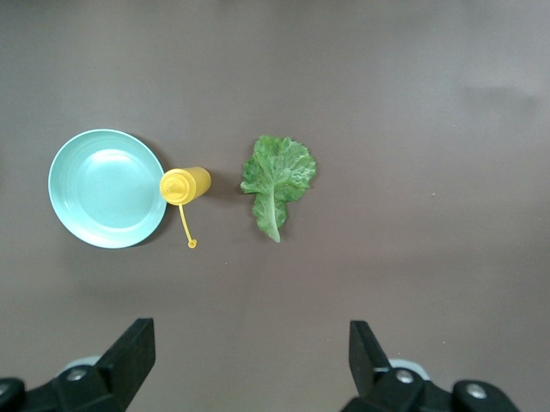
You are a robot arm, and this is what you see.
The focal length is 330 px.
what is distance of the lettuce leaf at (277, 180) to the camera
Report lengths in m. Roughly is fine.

roughly 0.55 m

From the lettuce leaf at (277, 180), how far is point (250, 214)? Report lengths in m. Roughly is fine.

roughly 0.08 m

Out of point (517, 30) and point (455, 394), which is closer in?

point (455, 394)

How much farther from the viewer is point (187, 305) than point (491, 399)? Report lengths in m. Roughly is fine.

roughly 0.52 m

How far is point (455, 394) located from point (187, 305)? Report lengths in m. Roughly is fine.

roughly 0.57 m

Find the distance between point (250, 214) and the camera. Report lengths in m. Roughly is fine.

roughly 0.58 m

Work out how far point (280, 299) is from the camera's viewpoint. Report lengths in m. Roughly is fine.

roughly 0.60 m

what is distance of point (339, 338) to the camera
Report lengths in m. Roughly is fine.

roughly 0.62 m

